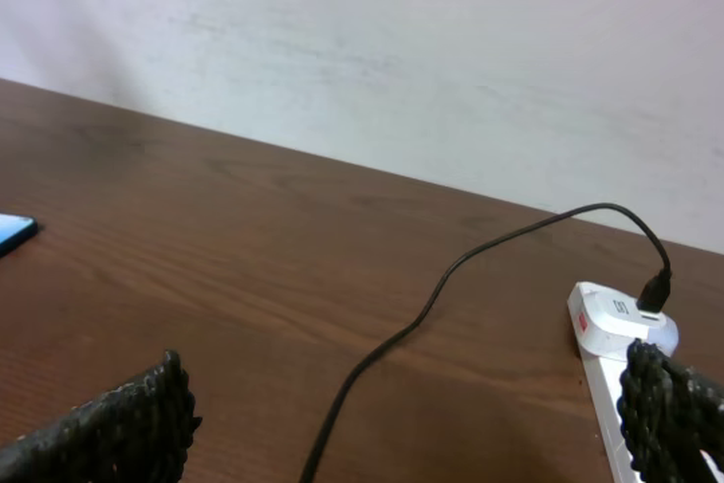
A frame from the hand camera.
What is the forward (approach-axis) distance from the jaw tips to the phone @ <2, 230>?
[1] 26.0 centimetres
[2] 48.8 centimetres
1

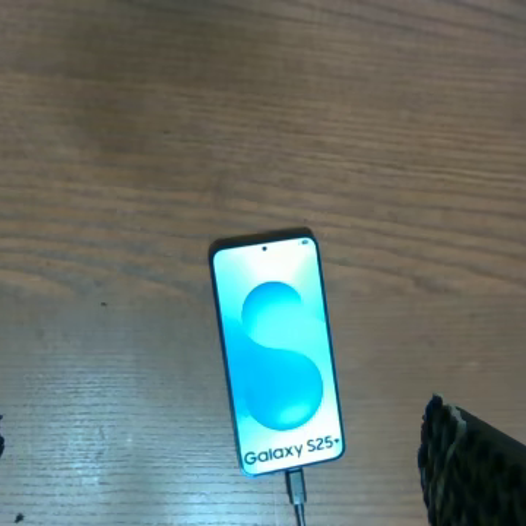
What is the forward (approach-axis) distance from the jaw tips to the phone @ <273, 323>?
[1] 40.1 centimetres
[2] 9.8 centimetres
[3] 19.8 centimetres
3

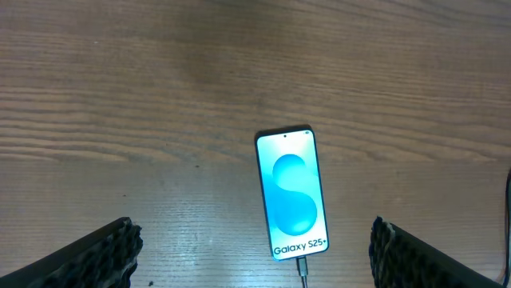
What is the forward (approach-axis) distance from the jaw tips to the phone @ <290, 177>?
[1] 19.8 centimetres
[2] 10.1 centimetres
1

